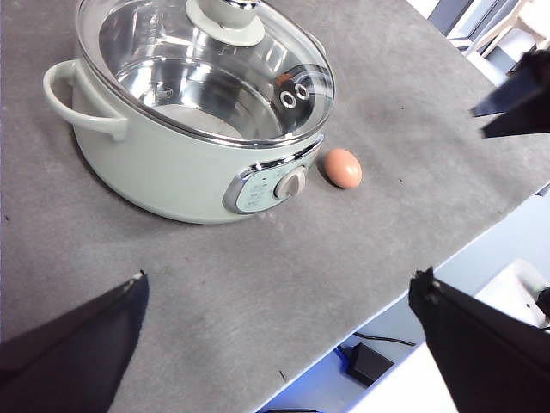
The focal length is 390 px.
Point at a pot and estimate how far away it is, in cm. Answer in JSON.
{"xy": [172, 146], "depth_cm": 29.7}
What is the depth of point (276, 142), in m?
0.32
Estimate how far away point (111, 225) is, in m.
0.38
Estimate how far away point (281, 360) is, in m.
0.36
